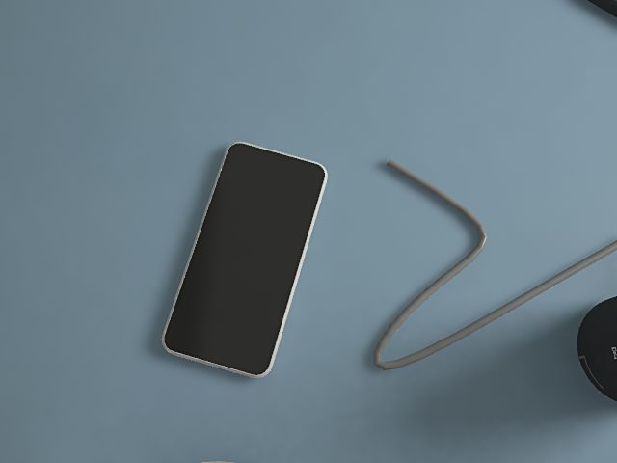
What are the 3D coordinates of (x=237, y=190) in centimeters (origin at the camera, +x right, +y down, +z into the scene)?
(-5.1, -2.9, 45.7)

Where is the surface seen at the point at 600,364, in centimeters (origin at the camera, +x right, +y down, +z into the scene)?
(18.7, 8.5, 41.0)

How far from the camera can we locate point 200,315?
433 millimetres

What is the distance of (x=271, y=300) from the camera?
43.7cm

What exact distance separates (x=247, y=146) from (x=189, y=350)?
15.1 centimetres

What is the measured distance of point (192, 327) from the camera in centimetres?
43.0

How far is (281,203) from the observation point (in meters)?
0.456

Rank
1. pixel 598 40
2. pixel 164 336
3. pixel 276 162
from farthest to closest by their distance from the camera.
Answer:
pixel 598 40
pixel 276 162
pixel 164 336

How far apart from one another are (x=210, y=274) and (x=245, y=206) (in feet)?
0.177

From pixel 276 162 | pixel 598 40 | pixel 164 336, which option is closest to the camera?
pixel 164 336

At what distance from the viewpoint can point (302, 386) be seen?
1.413 ft

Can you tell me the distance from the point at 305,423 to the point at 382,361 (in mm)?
66

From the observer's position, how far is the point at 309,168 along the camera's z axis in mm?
463

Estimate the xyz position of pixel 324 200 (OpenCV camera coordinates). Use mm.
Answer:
(12, -23, 466)

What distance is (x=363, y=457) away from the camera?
1.378 feet

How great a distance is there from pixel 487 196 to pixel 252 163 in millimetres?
175

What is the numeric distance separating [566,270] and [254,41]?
0.289m

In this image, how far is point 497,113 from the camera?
19.26 inches

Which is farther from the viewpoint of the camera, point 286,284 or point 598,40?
point 598,40

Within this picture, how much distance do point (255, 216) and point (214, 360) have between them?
10.3 centimetres

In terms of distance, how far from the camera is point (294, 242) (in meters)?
0.448

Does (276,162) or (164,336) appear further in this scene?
(276,162)
